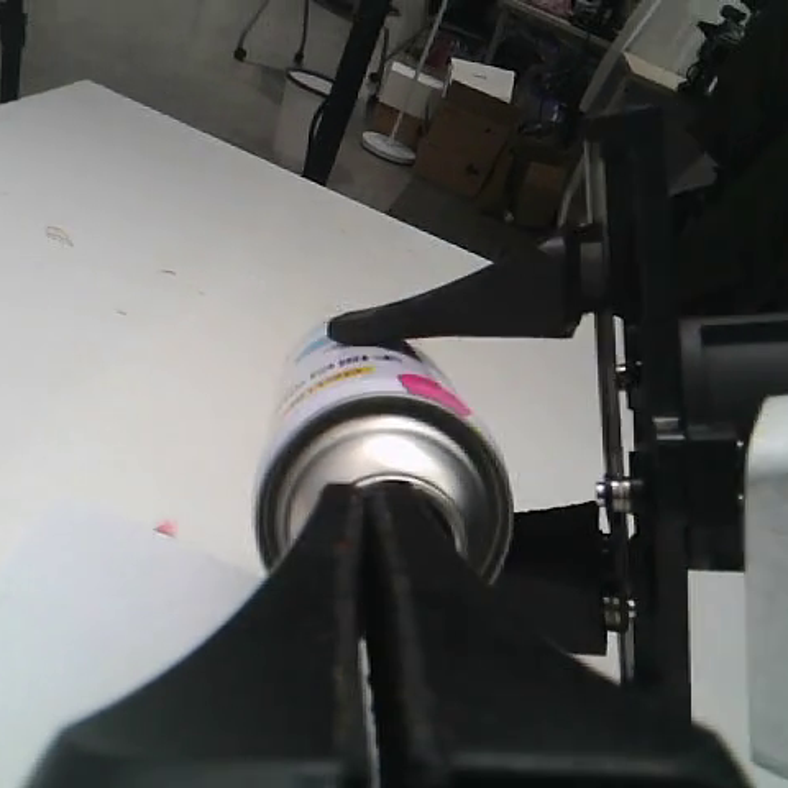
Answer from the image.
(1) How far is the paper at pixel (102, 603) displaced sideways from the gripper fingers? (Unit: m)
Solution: To line the gripper up with the paper at pixel (102, 603), it needs to move 0.097 m left.
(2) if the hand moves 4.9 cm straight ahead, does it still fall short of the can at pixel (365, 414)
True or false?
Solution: false
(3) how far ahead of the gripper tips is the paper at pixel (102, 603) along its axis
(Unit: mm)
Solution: Only counting the approach direction, the paper at pixel (102, 603) is forward of the fingertip plane by 149 mm.
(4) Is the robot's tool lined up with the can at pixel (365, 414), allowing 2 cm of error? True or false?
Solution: true
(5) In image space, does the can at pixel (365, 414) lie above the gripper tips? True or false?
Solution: True.
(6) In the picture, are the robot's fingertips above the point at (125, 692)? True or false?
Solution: True.
